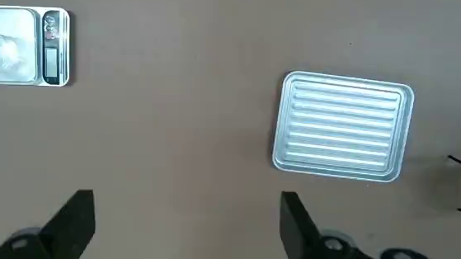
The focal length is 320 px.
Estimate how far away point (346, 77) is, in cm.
62.0
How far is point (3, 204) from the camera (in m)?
0.661
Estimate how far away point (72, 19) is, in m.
0.619
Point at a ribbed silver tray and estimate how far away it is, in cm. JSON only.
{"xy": [343, 125], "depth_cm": 63.2}
